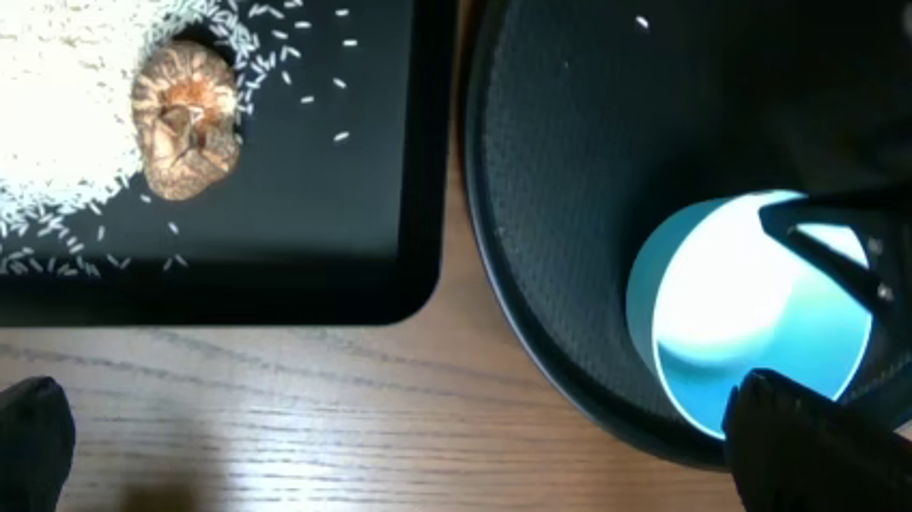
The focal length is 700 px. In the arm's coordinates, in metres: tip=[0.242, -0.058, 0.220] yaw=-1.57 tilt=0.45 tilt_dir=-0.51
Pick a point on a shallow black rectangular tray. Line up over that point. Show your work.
Shallow black rectangular tray: at (312, 237)
Where the gripper would land: (282, 203)
Error right in the picture ≈ 0.014 m
Error up in the picture ≈ -0.016 m
Picture right, in the arm's axes = (cos(yaw), sin(yaw)) = (cos(-1.57), sin(-1.57)) = (0.001, -1.000)
Picture up, in the arm's axes = (-sin(yaw), cos(yaw)) = (1.000, 0.001)
Move = error right × picture right + error up × picture up = 0.014 × (0.001, -1.000) + (-0.016) × (1.000, 0.001) = (-0.016, -0.014) m
New position = tip + move = (0.242, -0.058) + (-0.016, -0.014) = (0.226, -0.072) m
Distance to move = √((-0.016)² + (-0.014)²) = 0.021 m
Lined up to begin with (within 0.02 m)? 0.021 ≥ 0.02, so no
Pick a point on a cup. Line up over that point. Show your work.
Cup: at (732, 306)
Where the gripper would land: (282, 203)
Error right in the picture ≈ 0.231 m
Error up in the picture ≈ -0.056 m
Picture right, in the arm's axes = (cos(yaw), sin(yaw)) = (cos(-1.57), sin(-1.57)) = (0.001, -1.000)
Picture up, in the arm's axes = (-sin(yaw), cos(yaw)) = (1.000, 0.001)
Move = error right × picture right + error up × picture up = 0.231 × (0.001, -1.000) + (-0.056) × (1.000, 0.001) = (-0.056, -0.231) m
New position = tip + move = (0.242, -0.058) + (-0.056, -0.231) = (0.186, -0.289) m
Distance to move = √((-0.056)² + (-0.231)²) = 0.238 m
Lined up to begin with (within 0.02 m)? 0.238 ≥ 0.02, so no
